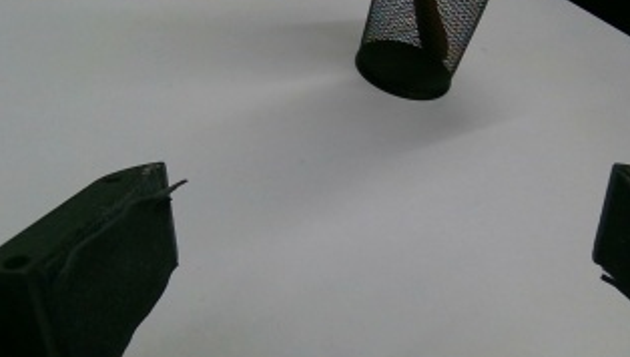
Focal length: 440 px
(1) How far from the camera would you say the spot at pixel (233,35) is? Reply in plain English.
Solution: The z-distance from the camera to the spot at pixel (233,35) is 361 millimetres.
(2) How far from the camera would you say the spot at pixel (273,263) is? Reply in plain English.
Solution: The z-distance from the camera to the spot at pixel (273,263) is 214 millimetres.
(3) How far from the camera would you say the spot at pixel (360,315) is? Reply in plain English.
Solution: The z-distance from the camera to the spot at pixel (360,315) is 201 millimetres.
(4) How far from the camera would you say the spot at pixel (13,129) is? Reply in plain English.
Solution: The z-distance from the camera to the spot at pixel (13,129) is 247 millimetres.
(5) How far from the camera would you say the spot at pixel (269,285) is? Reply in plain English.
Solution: The z-distance from the camera to the spot at pixel (269,285) is 205 millimetres.
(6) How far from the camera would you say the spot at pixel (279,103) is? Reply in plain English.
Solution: The z-distance from the camera to the spot at pixel (279,103) is 306 millimetres.
